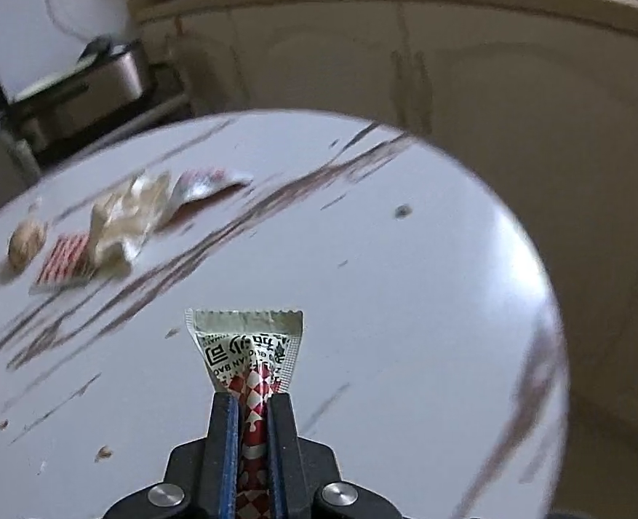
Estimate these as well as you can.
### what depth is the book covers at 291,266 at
Not visible.

### how far is it the spot at pixel 489,380 to the table at 433,336
37 mm.

### Locate a red-and-white checked sachet and estimate the distance from the camera (millimeters).
251,354, 132 mm

